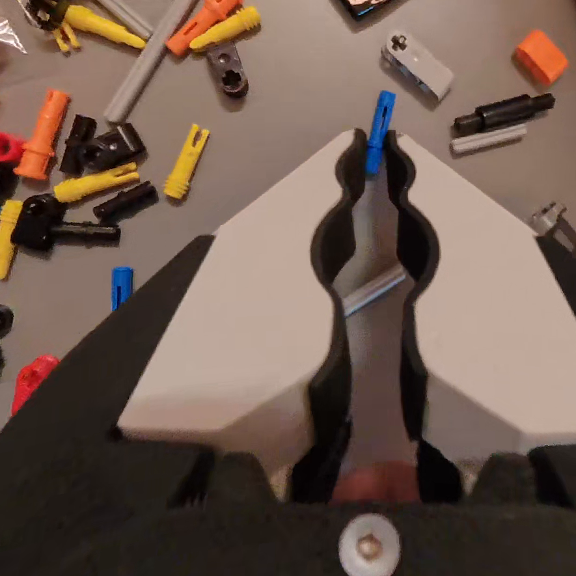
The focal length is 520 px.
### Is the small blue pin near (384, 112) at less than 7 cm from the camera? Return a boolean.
False

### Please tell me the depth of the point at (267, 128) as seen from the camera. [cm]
14.8 cm

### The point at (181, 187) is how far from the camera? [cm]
14.7 cm

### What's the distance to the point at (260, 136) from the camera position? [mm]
149 mm

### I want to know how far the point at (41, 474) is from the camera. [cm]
6.9 cm

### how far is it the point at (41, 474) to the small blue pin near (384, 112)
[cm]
11.4 cm

